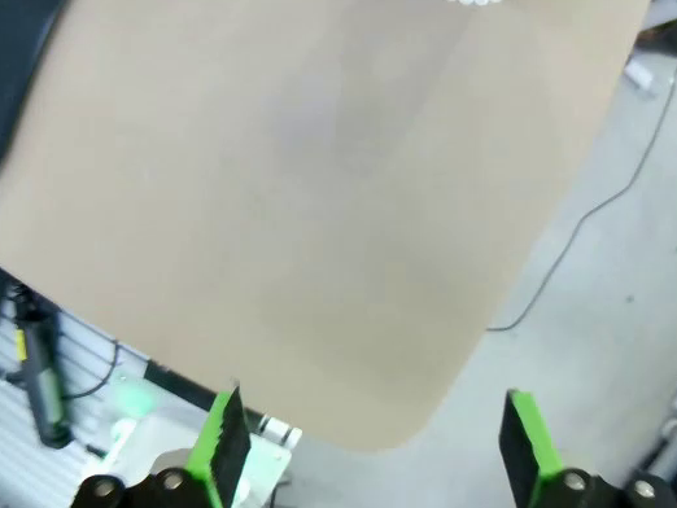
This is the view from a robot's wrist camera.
The point at (527, 252) — depth?
[1] 34.2 centimeters
[2] 65.7 centimeters
=> 1
Looking at this photo, what's the depth of the point at (231, 53)?
[1] 31.5 centimeters
[2] 7.0 centimeters
[3] 66.8 centimeters
[4] 14.9 centimeters
=> 1
Can you estimate how far the point at (527, 252) is from the point at (335, 280)?
[1] 8.0 centimeters
[2] 14.9 centimeters
[3] 52.5 centimeters
[4] 28.0 centimeters
=> 2
Range to the point at (665, 143)?
[1] 110.7 centimeters
[2] 198.8 centimeters
=> 1
is the point at (669, 58) behind the point at (217, 380) depth-wise
[1] No
[2] Yes
=> 2
dist the point at (231, 53) to the point at (175, 64)?
[1] 9.3 centimeters
[2] 2.0 centimeters
[3] 4.3 centimeters
=> 3
